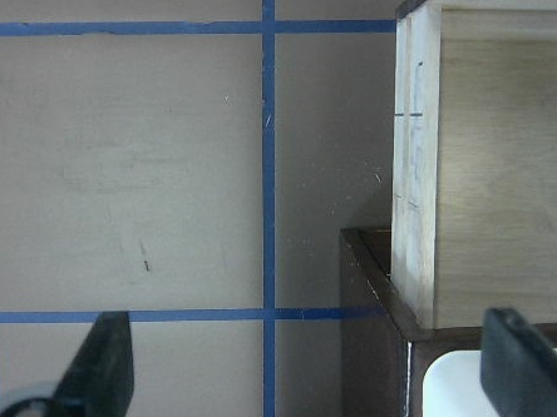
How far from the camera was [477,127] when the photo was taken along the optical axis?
0.343 metres

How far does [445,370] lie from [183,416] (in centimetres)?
30.4

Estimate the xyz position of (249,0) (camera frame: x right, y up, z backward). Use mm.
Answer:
(-23, 160, -443)

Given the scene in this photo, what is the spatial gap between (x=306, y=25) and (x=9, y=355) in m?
0.367

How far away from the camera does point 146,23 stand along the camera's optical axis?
17.46 inches

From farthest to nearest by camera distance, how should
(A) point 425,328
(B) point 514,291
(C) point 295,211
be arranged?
(C) point 295,211
(B) point 514,291
(A) point 425,328

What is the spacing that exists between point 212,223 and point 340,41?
17.7 cm

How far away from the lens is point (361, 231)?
0.476 meters

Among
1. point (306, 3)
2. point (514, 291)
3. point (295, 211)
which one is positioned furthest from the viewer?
point (295, 211)

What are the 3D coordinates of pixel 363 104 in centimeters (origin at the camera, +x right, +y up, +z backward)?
(6.7, 8.2, -46.2)

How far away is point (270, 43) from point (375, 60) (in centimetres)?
8.4

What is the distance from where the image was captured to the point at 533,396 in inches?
4.62

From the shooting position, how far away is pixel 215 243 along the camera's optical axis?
481 millimetres

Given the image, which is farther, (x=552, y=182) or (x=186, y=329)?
(x=186, y=329)

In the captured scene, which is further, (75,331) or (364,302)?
(75,331)

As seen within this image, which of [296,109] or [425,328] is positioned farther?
[296,109]

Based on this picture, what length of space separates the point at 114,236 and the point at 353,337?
0.205m

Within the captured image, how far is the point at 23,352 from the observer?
1.626ft

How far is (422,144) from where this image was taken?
307mm

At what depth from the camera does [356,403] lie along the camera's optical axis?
1.419ft

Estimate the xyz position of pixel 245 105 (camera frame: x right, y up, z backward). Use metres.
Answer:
(-0.026, 0.081, -0.459)

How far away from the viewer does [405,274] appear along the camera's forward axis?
0.347 metres

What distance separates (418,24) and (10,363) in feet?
1.389
